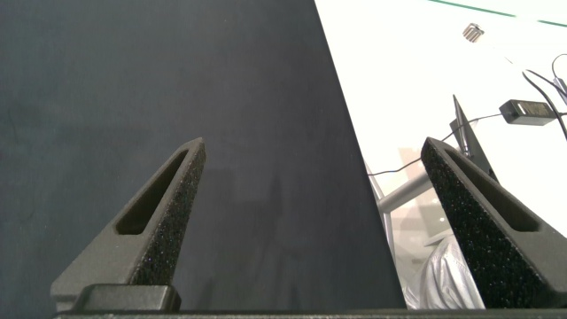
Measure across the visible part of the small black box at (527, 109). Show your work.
True size: about 5.3 cm
Opposite edges: (527, 124), (528, 101)
Size in the image = sqrt((528 - 527)^2 + (124 - 101)^2) = 23 px
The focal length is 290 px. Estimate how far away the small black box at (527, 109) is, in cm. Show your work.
Distance = focal length * true size / size in the image = 290 * 5.3 / 23 = 66.8 cm
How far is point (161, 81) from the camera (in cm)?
44.8
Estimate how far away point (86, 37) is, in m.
0.45
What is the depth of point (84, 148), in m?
0.37
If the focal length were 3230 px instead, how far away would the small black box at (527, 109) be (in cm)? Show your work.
Distance = focal length * true size / size in the image = 3230 * 5.3 / 23 = 744.3 cm
